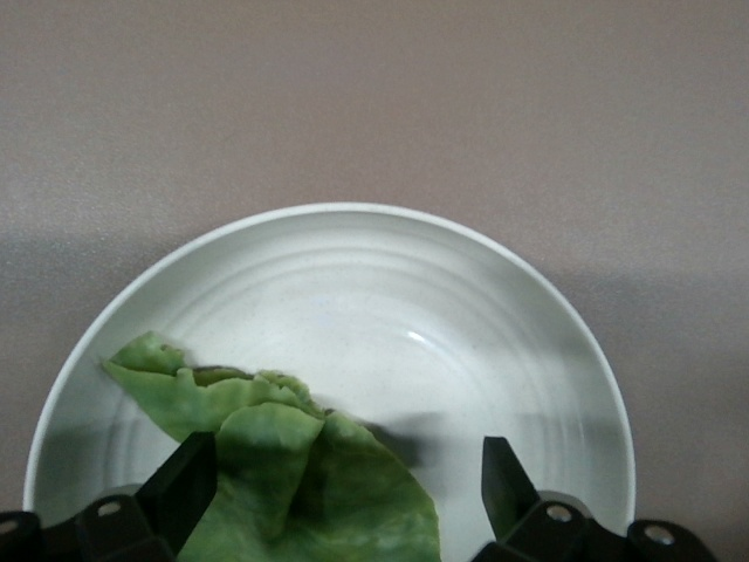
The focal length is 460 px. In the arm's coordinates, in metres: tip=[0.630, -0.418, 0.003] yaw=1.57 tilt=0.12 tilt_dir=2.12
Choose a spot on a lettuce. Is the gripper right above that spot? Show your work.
Lettuce: pixel (304, 492)
Where the gripper would land: (349, 457)
Offset right in the picture ≈ -0.016 m
Offset up in the picture ≈ -0.009 m
Picture right, in the arm's axes = (cos(yaw), sin(yaw)) = (cos(1.57), sin(1.57)) = (0.001, 1.000)
Picture up, in the arm's axes = (-sin(yaw), cos(yaw)) = (-1.000, 0.001)
Move = offset right × picture right + offset up × picture up = -0.016 × (0.001, 1.000) + (-0.009) × (-1.000, 0.001) = (0.009, -0.016) m
Goal = tip + move = (0.630, -0.418) + (0.009, -0.016) = (0.639, -0.434) m
Length of the move = √(0.009² + (-0.016)²) = 0.018 m
Lined up (within 0.02 m)? 0.018 < 0.02, so yes
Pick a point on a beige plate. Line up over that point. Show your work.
Beige plate: pixel (386, 305)
Where the gripper would land: (349, 457)
Offset right in the picture ≈ 0.014 m
Offset up in the picture ≈ 0.055 m
Picture right, in the arm's axes = (cos(yaw), sin(yaw)) = (cos(1.57), sin(1.57)) = (0.001, 1.000)
Picture up, in the arm's axes = (-sin(yaw), cos(yaw)) = (-1.000, 0.001)
Move = offset right × picture right + offset up × picture up = 0.014 × (0.001, 1.000) + 0.055 × (-1.000, 0.001) = (-0.055, 0.014) m
Goal = tip + move = (0.630, -0.418) + (-0.055, 0.014) = (0.575, -0.404) m
Length of the move = √((-0.055)² + 0.014²) = 0.057 m
Already lined up (within 0.02 m)? 0.057 ≥ 0.02, so no
